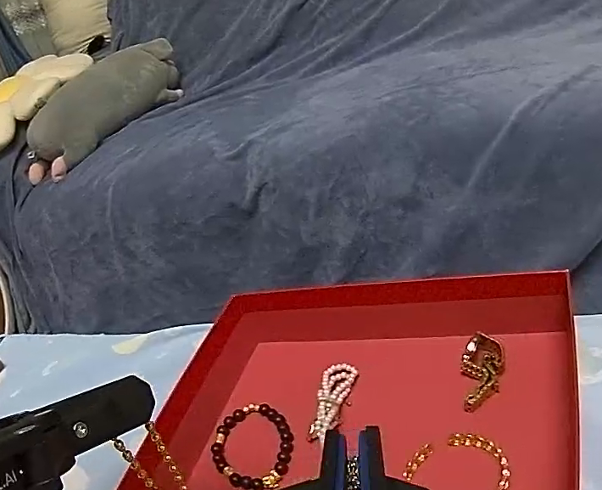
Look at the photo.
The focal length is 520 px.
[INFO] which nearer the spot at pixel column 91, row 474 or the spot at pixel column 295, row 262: the spot at pixel column 91, row 474
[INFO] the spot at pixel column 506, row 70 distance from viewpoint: 28.6 inches
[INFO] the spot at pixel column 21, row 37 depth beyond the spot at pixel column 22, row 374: 43.6 inches
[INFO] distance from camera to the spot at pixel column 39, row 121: 44.2 inches
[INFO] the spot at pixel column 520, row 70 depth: 28.2 inches
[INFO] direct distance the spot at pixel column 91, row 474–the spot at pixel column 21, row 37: 70.4 inches
